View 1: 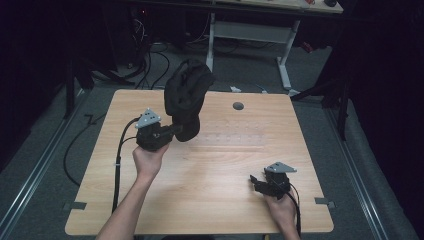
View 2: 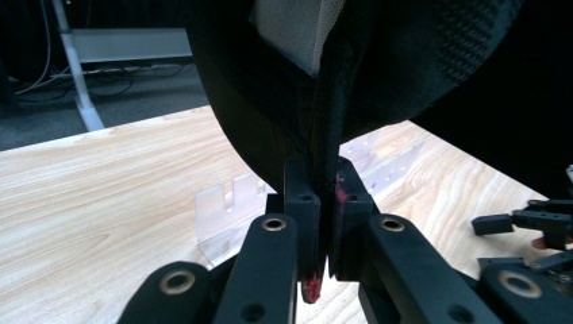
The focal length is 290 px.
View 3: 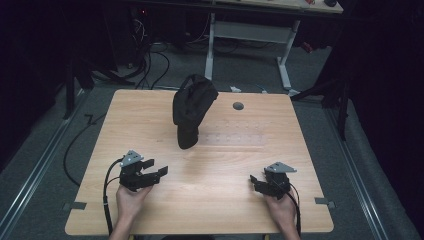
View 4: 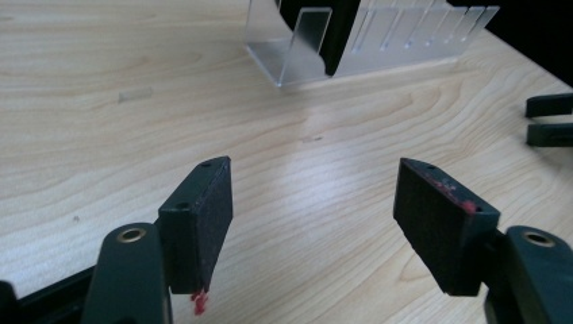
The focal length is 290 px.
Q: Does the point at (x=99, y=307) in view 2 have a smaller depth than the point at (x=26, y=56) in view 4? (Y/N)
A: N
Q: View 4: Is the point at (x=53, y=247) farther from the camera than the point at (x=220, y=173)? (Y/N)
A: Y
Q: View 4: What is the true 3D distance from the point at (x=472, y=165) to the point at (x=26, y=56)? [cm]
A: 35.0 cm
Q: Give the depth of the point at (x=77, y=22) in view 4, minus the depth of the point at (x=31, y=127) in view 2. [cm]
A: -108.1 cm
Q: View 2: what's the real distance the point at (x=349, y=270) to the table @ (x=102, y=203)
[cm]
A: 30.2 cm
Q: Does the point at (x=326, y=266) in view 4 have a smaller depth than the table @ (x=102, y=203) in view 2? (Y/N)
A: Y
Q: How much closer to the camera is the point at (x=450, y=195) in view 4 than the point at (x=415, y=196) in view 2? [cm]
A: 32.1 cm
